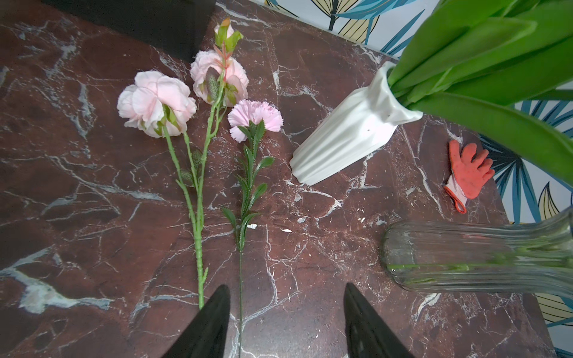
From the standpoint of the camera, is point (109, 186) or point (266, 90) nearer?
point (109, 186)

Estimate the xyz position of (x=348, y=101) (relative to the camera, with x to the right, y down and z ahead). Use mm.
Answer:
(60, -70, 195)

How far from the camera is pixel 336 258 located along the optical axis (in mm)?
306

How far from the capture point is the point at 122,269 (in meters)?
0.208

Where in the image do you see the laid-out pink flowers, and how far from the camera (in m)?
(156,102), 0.217 m

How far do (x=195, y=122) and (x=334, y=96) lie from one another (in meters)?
0.270

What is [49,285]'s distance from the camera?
0.185 meters

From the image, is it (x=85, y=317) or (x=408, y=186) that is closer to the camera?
(x=85, y=317)

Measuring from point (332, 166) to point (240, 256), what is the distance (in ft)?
0.510

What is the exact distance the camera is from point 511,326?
0.418 m

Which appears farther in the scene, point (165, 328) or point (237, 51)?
point (237, 51)

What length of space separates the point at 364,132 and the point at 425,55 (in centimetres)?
7.0

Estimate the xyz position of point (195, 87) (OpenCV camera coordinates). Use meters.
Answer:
(-0.120, -0.113, 0.267)

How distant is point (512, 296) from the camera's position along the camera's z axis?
0.449 m

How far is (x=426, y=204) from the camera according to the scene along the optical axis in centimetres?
42.1

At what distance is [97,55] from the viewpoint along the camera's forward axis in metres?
0.255

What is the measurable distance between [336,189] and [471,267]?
0.613ft

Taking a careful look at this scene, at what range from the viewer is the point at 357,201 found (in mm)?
353
